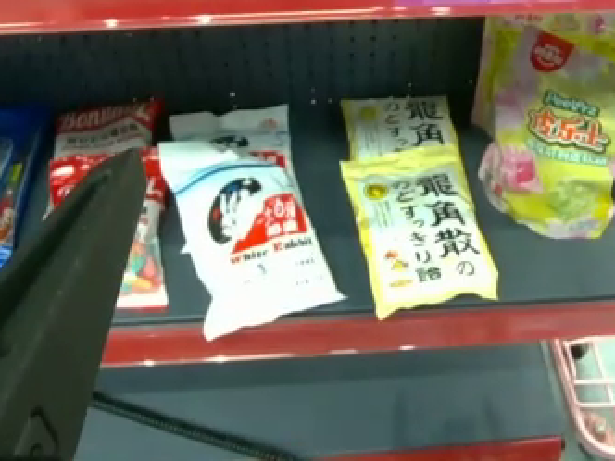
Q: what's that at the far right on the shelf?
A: a green and pink bag
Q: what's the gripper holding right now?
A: nothing
Q: What's the 3D distance the pale green bag at x=560, y=126 to the yellow bag at x=423, y=210? (in centimetres)
A: 15.5
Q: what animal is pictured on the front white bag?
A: a white rabbit
Q: If I'm looking through this camera, how far away is the yellow bag at x=423, y=210? (in centimetres)
A: 61.7
Q: Which is nearer to us in this shot, the pale green bag at x=560, y=126 or the point at x=4, y=184?
A: pale green bag at x=560, y=126
